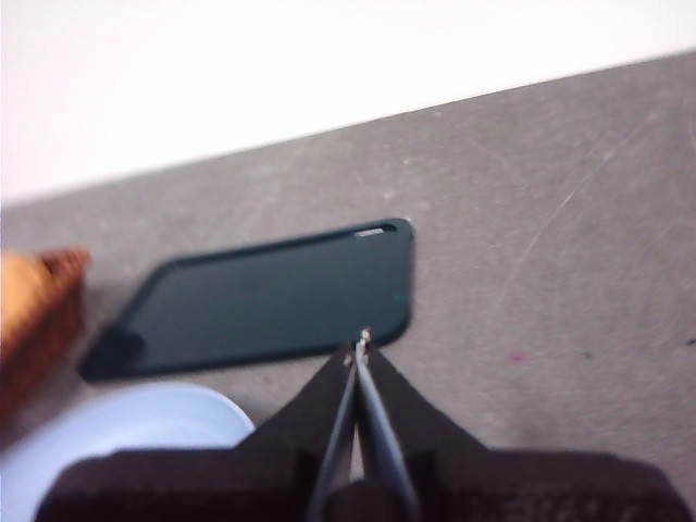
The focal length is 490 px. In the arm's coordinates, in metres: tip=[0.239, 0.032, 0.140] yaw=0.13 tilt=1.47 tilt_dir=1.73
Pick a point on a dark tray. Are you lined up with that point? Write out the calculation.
Dark tray: pixel (261, 299)
Where the gripper would land if it went straight down: below the image
Gap right in the image ≈ -0.110 m
Gap up in the image ≈ 0.251 m
Image right, in the arm's axes = (cos(yaw), sin(yaw)) = (cos(0.13), sin(0.13)) = (0.992, 0.130)
Image up, in the arm's axes = (-sin(yaw), cos(yaw)) = (-0.130, 0.992)
Move = gap right × image right + gap up × image up = -0.110 × (0.992, 0.130) + 0.251 × (-0.130, 0.992) = (-0.142, 0.235) m
Target = tip + move = (0.239, 0.032) + (-0.142, 0.235) = (0.097, 0.267) m
Length of the move = √((-0.142)² + 0.235²) = 0.275 m
Lined up (within 0.02 m)? 0.275 ≥ 0.02, so no
